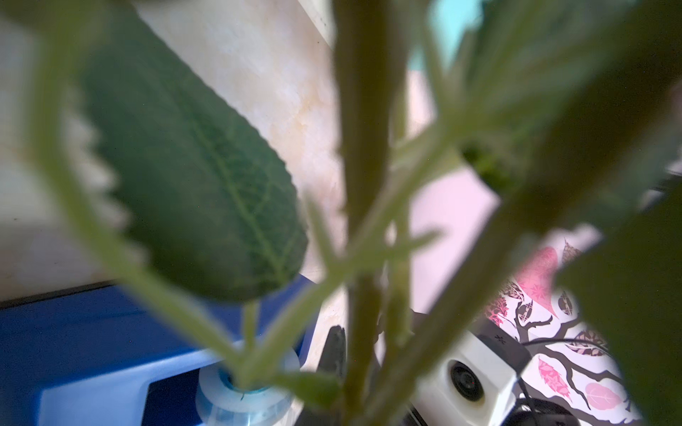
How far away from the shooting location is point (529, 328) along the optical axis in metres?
0.569

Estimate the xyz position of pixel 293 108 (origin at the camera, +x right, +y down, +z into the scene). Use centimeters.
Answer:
(-3.8, -7.1, 18.5)

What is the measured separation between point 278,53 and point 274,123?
42 mm

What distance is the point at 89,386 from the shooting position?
0.076m

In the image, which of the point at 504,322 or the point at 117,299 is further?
the point at 504,322

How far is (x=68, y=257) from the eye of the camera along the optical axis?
0.326ft

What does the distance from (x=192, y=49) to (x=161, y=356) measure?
0.127 meters

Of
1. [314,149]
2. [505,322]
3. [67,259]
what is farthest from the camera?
[505,322]

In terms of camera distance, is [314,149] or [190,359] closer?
[190,359]

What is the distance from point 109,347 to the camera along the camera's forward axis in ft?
0.285

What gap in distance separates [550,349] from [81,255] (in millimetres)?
791

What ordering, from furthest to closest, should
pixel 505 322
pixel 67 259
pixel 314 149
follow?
pixel 505 322
pixel 314 149
pixel 67 259

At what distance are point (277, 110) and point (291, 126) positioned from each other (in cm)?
1.8

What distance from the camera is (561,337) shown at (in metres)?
0.543

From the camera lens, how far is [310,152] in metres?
0.219

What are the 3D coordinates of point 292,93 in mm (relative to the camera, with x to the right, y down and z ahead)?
(-38, -79, 180)

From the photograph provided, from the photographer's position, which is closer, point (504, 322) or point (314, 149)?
point (314, 149)

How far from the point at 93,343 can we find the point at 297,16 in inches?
7.58

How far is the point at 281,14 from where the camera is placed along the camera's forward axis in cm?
15.0

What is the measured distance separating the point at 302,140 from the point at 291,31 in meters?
0.073

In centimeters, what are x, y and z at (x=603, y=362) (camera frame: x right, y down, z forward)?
(55.6, 31.4, 50.7)

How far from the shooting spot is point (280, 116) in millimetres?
175

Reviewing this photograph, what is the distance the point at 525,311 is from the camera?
57.9 cm
